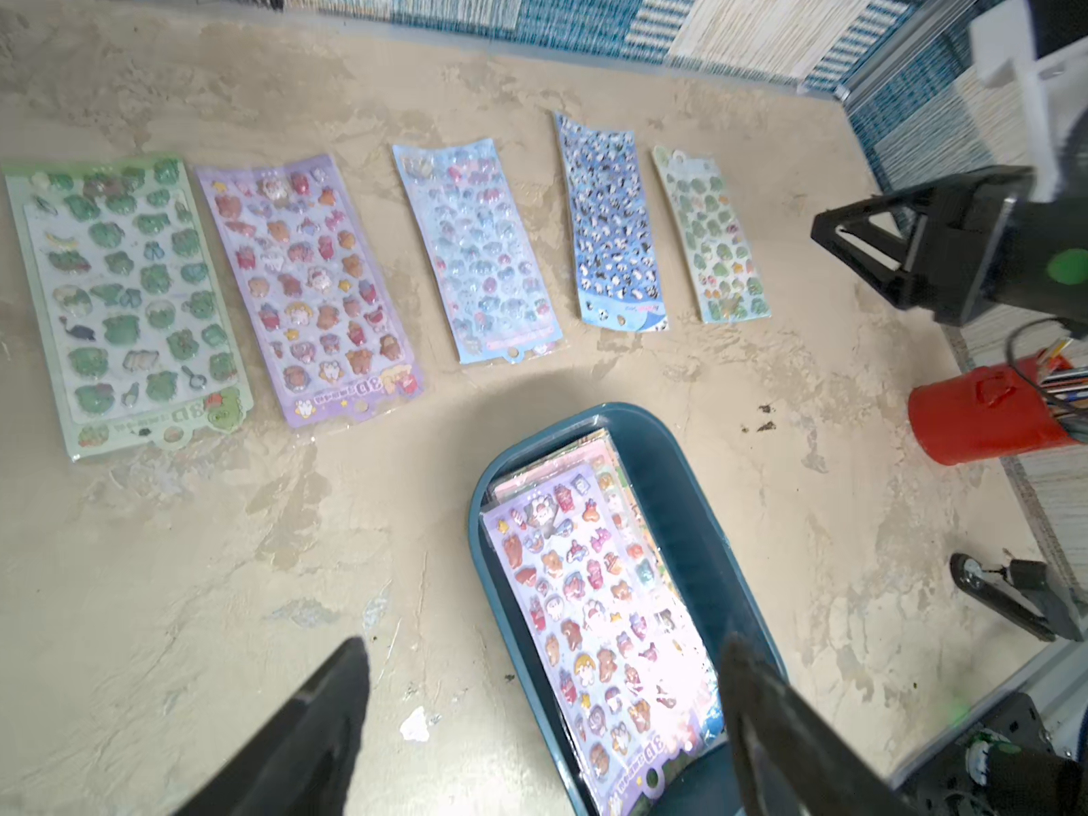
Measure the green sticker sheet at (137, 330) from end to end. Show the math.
Actual span ≈ 19.4 cm
Opposite edges: (100, 163), (164, 447)
Span in pixels = √((164 − 100)² + (447 − 163)²) = 291 px
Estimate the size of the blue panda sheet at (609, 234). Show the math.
Actual span ≈ 21.4 cm
Opposite edges: (590, 128), (627, 330)
Span in pixels = √((627 − 590)² + (330 − 128)²) = 205 px
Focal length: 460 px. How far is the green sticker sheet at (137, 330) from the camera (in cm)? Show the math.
Distance = focal length × actual span / span in pixels = 460 × 19.4 / 291 = 30.7 cm
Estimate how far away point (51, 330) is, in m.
0.274
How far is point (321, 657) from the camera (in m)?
0.278
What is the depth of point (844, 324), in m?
0.537
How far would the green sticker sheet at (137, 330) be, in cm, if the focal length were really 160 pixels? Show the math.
Distance = focal length × actual span / span in pixels = 160 × 19.4 / 291 = 10.7 cm
